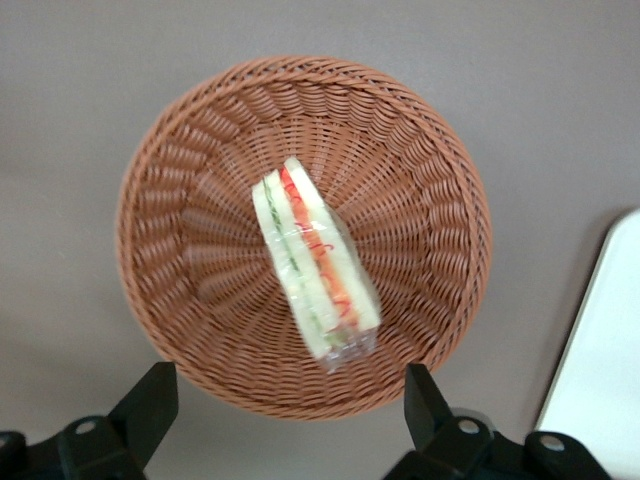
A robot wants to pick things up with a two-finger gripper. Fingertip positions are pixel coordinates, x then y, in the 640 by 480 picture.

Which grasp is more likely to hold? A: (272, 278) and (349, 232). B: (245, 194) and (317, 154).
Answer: A

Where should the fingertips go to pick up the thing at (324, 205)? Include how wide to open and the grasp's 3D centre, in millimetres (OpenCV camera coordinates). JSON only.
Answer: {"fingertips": [[266, 280], [355, 228]], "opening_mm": 73, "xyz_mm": [-9, 7, 270]}

